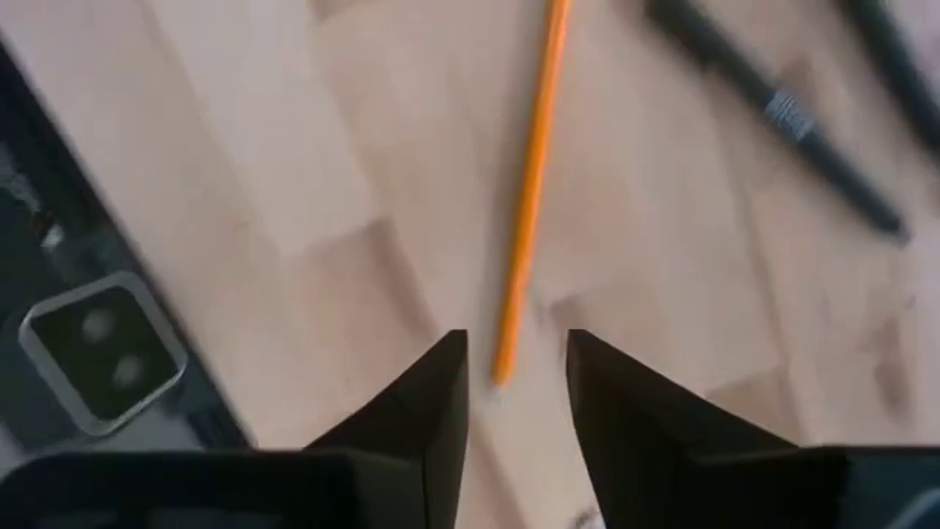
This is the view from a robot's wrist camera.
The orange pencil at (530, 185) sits 8 cm from the gripper's fingertips.
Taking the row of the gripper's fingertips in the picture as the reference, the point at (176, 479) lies below it.
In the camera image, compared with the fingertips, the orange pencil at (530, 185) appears higher.
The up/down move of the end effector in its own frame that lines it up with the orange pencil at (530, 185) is 2 cm up.
